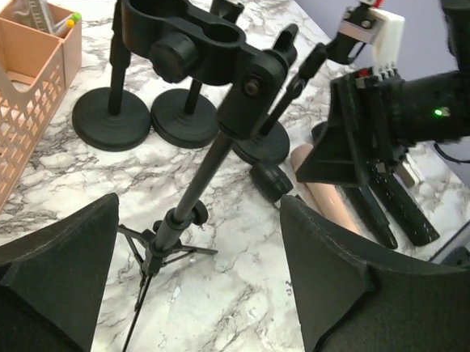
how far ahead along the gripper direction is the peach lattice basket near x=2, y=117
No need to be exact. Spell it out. Fourteen centimetres
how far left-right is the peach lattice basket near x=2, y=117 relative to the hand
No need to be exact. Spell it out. Nineteen centimetres left
